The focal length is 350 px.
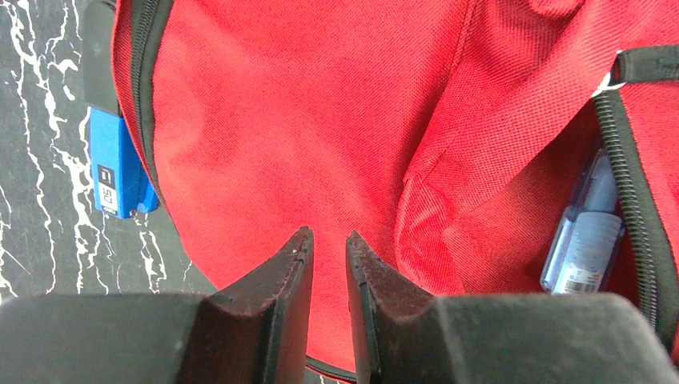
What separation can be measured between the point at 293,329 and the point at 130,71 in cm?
17.4

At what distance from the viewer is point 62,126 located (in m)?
0.27

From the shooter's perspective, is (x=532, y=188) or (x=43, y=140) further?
(x=43, y=140)

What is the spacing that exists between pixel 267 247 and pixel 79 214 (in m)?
0.19

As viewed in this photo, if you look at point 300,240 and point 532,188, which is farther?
point 532,188

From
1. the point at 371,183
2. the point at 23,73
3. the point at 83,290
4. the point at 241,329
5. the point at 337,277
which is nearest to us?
the point at 241,329

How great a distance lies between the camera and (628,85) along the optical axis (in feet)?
0.37

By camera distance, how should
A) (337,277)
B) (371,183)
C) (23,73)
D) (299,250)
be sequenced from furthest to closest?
(23,73)
(337,277)
(371,183)
(299,250)

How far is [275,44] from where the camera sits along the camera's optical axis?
0.586 ft

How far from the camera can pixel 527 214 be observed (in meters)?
0.16

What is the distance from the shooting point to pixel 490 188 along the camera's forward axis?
13.9cm

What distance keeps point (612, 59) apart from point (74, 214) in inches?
14.45

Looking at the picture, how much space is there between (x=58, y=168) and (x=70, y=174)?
0.01 meters

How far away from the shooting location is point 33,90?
0.27 m

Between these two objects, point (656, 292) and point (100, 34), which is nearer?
point (656, 292)

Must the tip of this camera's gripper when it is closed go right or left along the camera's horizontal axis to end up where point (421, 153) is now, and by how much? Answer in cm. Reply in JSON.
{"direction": "right", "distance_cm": 4.2}

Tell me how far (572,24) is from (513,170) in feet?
0.17

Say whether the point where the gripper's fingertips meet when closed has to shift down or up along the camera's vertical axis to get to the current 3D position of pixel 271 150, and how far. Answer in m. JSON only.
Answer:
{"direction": "up", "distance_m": 0.044}

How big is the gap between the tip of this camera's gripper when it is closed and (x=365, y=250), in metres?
0.04

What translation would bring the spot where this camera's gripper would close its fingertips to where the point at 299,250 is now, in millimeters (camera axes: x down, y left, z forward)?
(1, 9, -35)

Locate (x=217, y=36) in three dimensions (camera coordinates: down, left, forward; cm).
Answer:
(-8.3, 6.1, 18.0)

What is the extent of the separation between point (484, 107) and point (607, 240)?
72mm

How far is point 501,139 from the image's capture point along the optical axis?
0.417 ft

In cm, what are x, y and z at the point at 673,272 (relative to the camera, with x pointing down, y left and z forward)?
(2.6, -11.3, 11.3)

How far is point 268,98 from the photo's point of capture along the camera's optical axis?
19.2 cm

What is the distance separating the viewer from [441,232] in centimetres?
16.9

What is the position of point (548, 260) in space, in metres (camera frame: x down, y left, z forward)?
(0.029, -0.096, 0.153)
